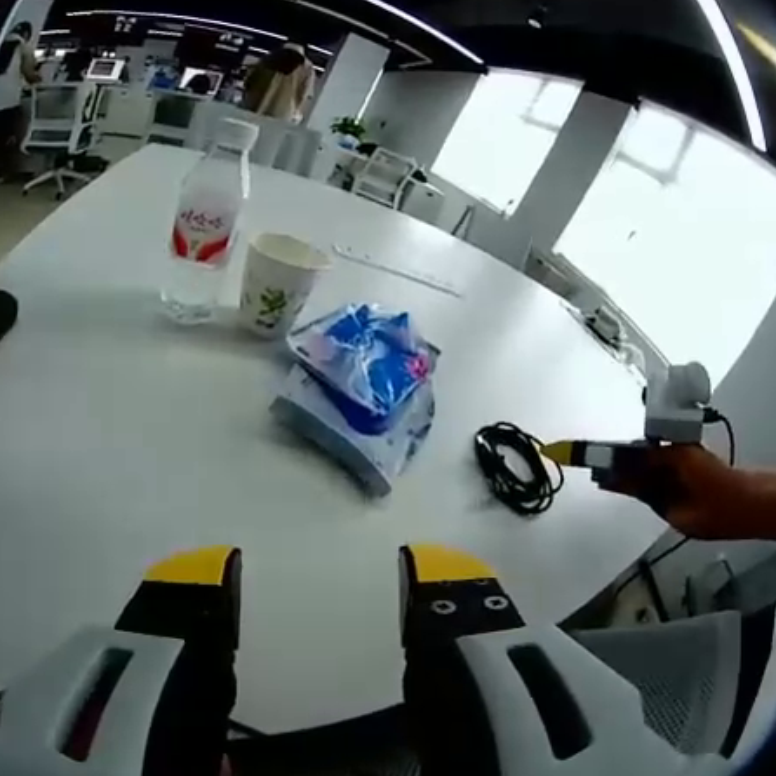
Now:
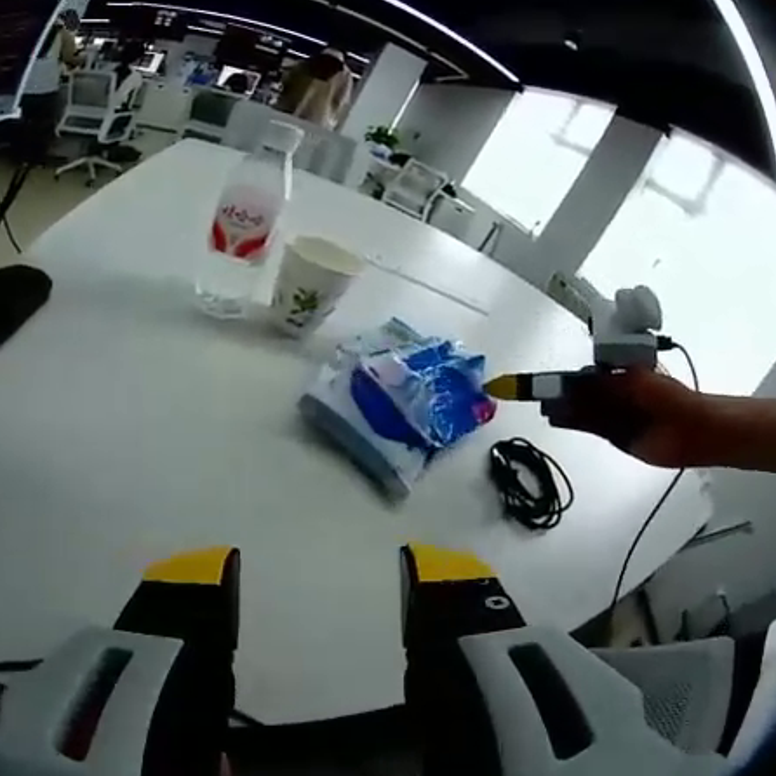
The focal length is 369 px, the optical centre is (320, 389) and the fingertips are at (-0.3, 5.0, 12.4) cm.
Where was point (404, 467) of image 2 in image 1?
[384, 461]
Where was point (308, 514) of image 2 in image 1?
[290, 517]
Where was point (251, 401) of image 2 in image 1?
[224, 407]
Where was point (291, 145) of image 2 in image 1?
[247, 143]
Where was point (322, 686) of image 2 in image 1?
[320, 692]
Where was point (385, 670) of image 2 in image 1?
[382, 672]
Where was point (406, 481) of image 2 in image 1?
[387, 475]
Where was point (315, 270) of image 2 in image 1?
[280, 268]
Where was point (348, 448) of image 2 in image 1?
[327, 446]
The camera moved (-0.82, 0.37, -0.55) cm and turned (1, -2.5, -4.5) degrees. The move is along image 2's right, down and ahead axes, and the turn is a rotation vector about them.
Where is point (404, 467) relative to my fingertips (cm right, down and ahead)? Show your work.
In image 1: (384, 461)
Lens distortion: small
Without the rotation = (384, 461) rotated by (-1, 2.5, 4.5) degrees = (395, 474)
Shift in x = 395 - 404 = -9 px, too small to triangulate
Depth ≈ 26.3 cm
Right of the camera ≈ 6.1 cm
Down from the camera ≈ 5.7 cm
Offset = (right, down, depth) - fingertips = (6.1, 5.7, 26.3) - (-0.3, 5.0, 12.4) = (6.4, 0.7, 13.9) cm
Between the fingers? no
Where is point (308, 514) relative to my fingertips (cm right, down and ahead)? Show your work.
In image 1: (290, 517)
Lens distortion: too large to triangulate
Depth ≈ 21.8 cm
Right of the camera ≈ -0.7 cm
Down from the camera ≈ 7.7 cm
Offset = (right, down, depth) - fingertips = (-0.7, 7.7, 21.8) - (-0.3, 5.0, 12.4) = (-0.4, 2.7, 9.4) cm
Between the fingers? no
